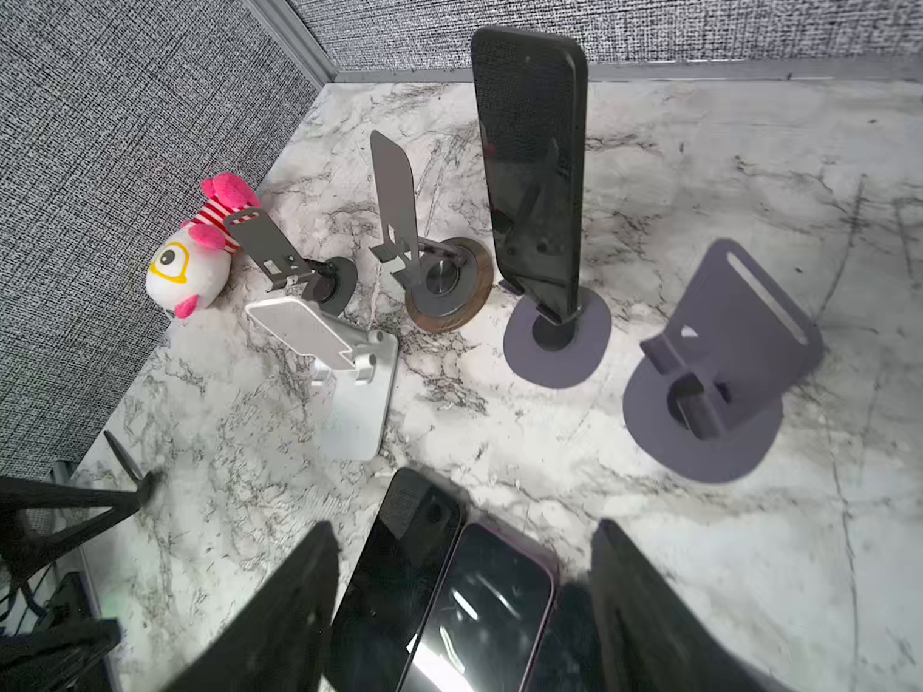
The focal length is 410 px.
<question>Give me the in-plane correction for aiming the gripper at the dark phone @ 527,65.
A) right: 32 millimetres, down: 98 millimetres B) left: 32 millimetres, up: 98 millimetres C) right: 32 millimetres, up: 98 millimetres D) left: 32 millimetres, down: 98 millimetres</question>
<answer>C) right: 32 millimetres, up: 98 millimetres</answer>
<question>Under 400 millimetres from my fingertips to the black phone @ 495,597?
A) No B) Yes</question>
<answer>B) Yes</answer>
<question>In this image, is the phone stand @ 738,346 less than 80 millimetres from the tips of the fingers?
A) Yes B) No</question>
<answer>B) No</answer>
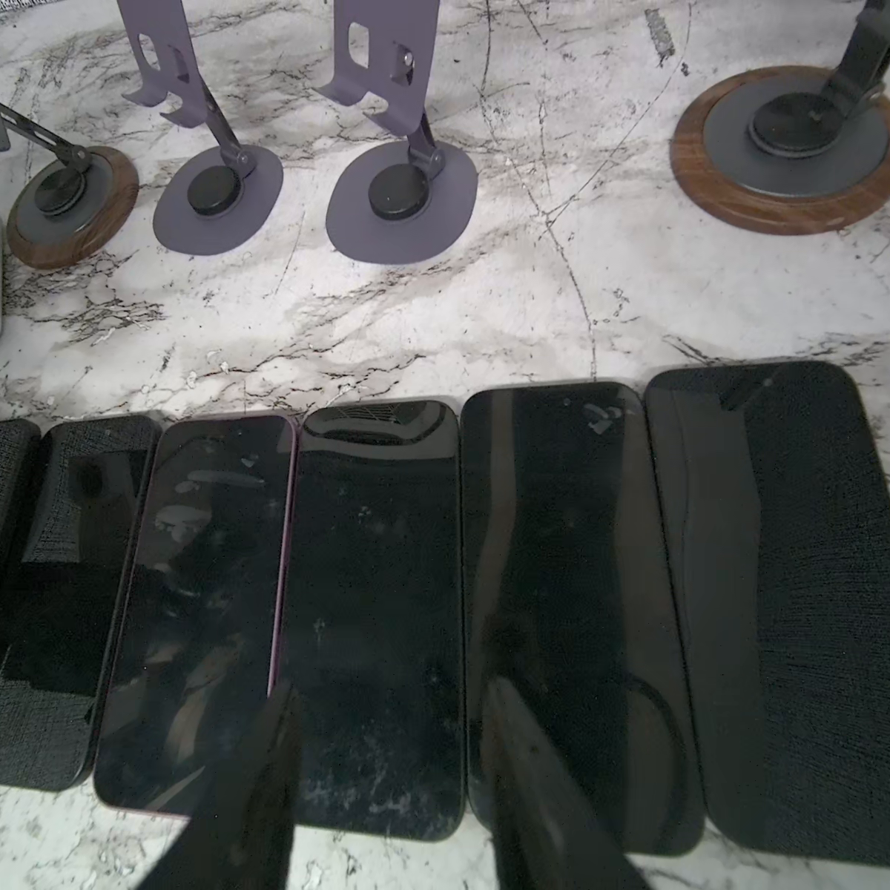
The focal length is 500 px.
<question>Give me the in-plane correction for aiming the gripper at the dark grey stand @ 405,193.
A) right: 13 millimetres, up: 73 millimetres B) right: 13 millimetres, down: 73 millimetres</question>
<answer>A) right: 13 millimetres, up: 73 millimetres</answer>
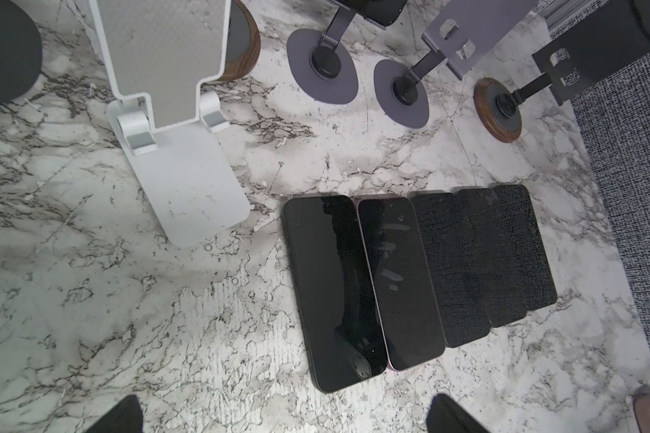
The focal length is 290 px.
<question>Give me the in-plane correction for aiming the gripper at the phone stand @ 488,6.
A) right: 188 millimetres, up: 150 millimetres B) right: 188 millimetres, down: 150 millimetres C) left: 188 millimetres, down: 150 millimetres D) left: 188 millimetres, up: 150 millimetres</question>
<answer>A) right: 188 millimetres, up: 150 millimetres</answer>
